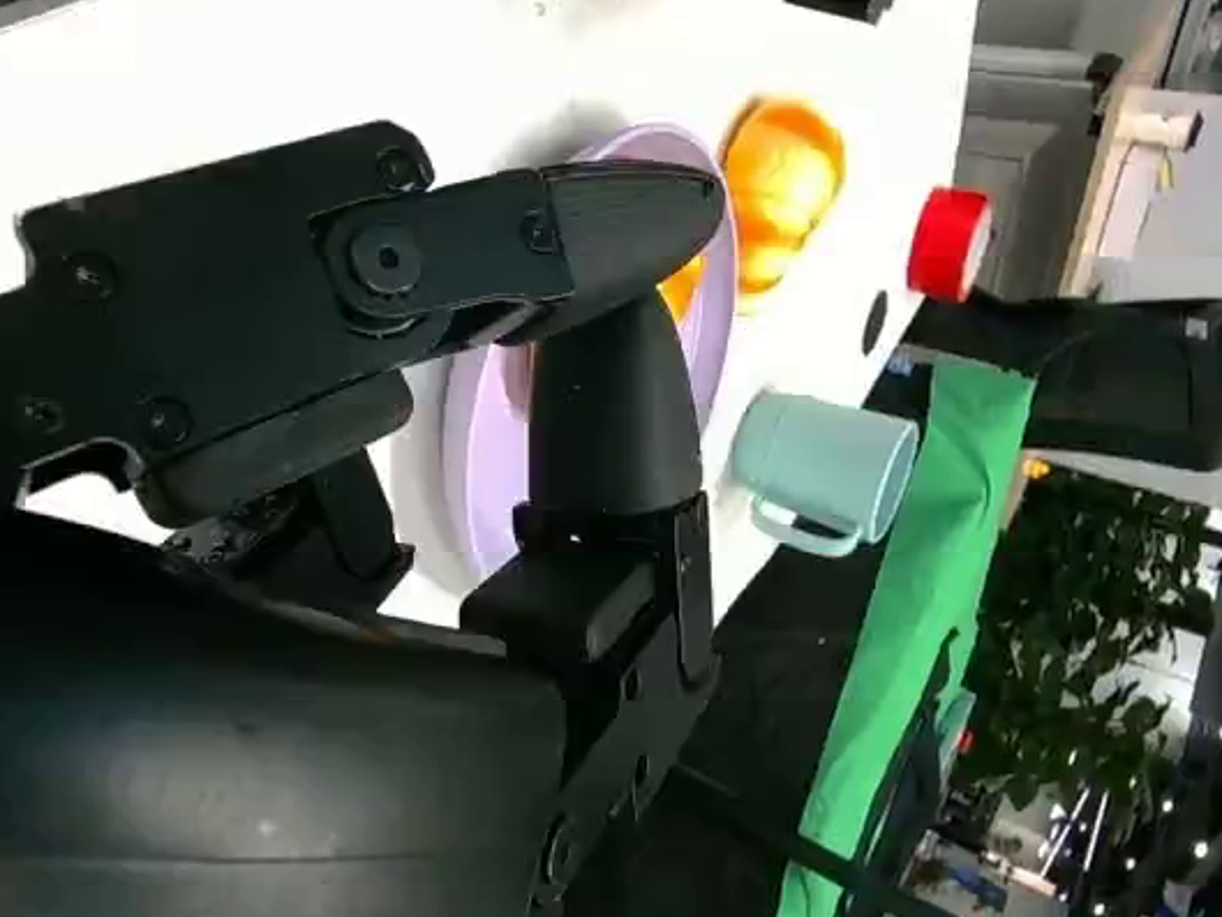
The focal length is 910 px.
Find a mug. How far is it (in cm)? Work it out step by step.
Pixel: (828, 465)
Edges: (733, 458), (902, 495)
Apparent span = sqrt((902 - 733)^2 + (495 - 458)^2) = 173 px
True span: about 10.9 cm
Depth = focal length * true span / apparent span = 910 * 10.9 / 173 = 57.3 cm
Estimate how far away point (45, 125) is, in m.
0.179
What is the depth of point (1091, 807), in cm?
432.2
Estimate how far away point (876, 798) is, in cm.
100.8
